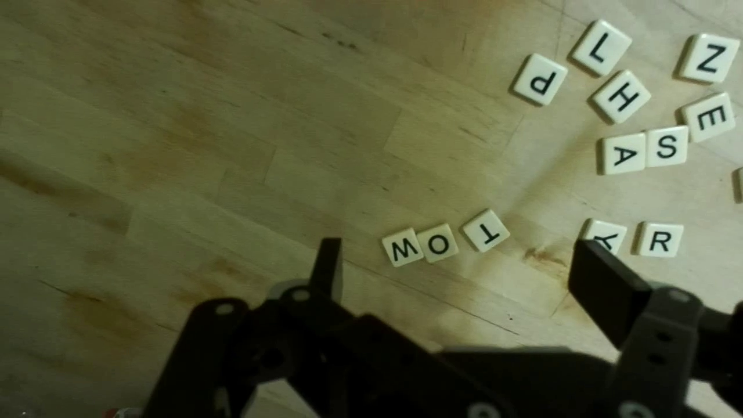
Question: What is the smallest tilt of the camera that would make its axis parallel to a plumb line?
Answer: 20 degrees

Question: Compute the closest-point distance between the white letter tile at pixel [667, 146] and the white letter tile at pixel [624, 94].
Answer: 0.013 m

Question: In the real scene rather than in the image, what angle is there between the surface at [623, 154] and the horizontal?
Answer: 1 degree

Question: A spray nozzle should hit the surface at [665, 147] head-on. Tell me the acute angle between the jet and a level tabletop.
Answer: 88 degrees

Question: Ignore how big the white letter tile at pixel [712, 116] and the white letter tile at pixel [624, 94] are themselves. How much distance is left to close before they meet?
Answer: 0.017 m

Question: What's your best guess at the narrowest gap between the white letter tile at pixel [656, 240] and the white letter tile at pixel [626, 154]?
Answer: 0.030 m

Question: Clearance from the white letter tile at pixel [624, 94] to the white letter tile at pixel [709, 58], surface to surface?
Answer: 0.014 m

